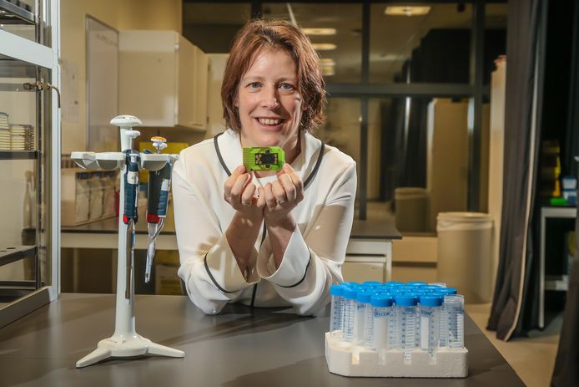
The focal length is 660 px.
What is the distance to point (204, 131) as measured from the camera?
547cm

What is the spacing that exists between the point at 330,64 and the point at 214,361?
551 centimetres

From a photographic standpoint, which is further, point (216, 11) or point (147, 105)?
point (216, 11)

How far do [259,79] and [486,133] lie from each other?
5121 millimetres

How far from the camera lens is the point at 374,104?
632 centimetres

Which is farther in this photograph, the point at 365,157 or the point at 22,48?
the point at 365,157

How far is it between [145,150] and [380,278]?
2.30m

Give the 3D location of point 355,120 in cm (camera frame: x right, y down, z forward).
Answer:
(64, -70, 630)

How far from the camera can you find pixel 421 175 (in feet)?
21.2

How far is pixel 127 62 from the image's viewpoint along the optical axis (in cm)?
434

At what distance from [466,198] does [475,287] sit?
52.9 inches

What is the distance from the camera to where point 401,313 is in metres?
1.02

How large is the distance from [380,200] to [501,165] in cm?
175

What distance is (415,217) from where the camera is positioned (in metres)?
6.39

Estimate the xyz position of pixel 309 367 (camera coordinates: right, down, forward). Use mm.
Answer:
(31, 275, 1041)

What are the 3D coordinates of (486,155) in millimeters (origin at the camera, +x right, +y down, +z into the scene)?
(1863, -362, 6207)

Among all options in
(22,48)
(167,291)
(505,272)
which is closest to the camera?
(22,48)

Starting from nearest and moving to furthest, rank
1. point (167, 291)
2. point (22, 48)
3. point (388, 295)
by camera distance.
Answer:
point (388, 295) → point (22, 48) → point (167, 291)

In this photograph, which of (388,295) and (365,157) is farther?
(365,157)

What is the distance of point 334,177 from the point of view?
4.99 feet

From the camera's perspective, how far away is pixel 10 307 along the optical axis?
4.27ft

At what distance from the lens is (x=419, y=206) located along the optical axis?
6.43 m

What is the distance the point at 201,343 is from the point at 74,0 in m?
2.95
